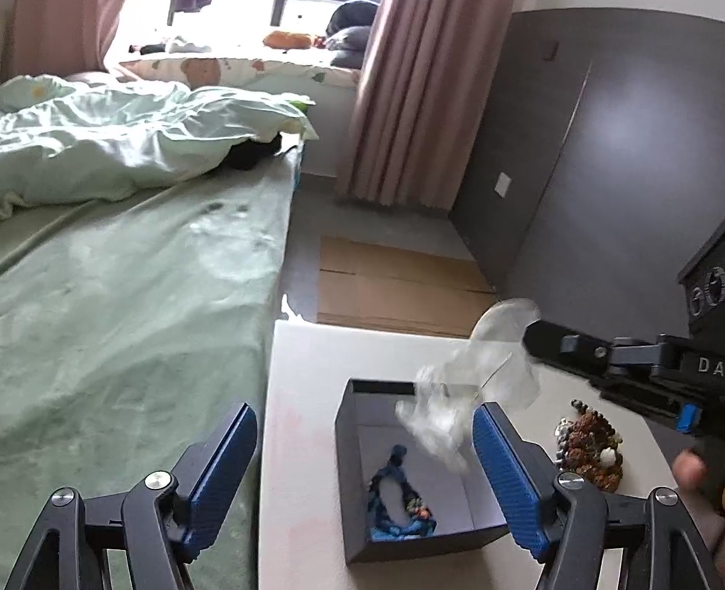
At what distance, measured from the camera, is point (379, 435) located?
259mm

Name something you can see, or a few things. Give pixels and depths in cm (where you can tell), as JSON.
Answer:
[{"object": "emptied little bag", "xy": [469, 393]}, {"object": "pale green sheet", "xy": [96, 314], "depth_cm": 28.6}, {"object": "blue beaded string", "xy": [389, 496]}, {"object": "open dark grey box", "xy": [407, 543], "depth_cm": 15.8}, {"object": "white tabletop", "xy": [301, 490], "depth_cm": 21.5}]

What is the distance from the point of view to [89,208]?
436 mm

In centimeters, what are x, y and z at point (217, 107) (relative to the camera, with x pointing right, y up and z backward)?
(-29.9, 39.1, -63.8)

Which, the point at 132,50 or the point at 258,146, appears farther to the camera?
the point at 132,50

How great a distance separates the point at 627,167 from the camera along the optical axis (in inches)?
27.82

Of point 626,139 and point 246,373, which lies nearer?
point 246,373

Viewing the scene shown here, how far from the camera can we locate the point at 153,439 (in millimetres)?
213

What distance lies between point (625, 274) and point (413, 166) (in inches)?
42.18

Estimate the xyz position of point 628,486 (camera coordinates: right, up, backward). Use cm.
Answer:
(26.7, -18.7, -25.0)

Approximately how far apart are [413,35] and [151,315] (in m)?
1.445

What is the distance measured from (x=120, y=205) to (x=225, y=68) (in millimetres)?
1229

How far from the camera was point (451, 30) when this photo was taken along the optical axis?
116.6cm

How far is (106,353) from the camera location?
255 millimetres

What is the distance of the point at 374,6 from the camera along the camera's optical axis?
52.57 inches

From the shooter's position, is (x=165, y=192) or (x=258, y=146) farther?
(x=258, y=146)

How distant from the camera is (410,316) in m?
1.112

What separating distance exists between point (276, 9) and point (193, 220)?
2260 millimetres
